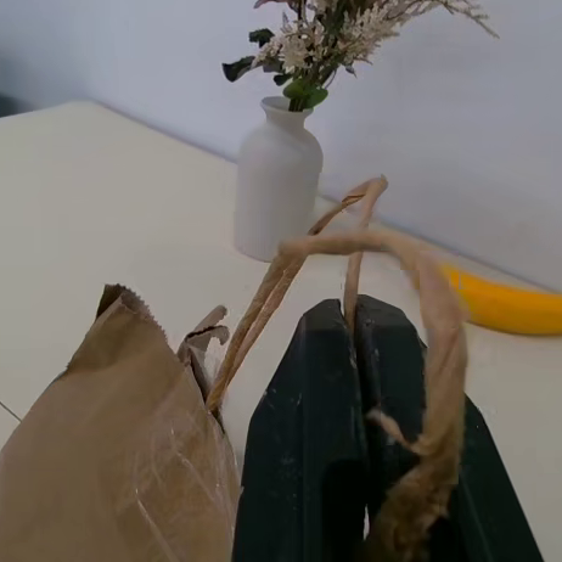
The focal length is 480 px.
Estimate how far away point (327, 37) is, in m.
0.33
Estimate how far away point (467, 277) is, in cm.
43.3
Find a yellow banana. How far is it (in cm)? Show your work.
Position in the image: (517, 307)
Edge pixels: (507, 332), (518, 288)
Size in the image = sqrt((518 - 507)**2 + (332 - 288)**2) = 45 px
True size ~ 4.1 cm
Depth = focal length * true size / size in the image = 480 * 4.1 / 45 = 43.7 cm
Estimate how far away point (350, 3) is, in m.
0.31
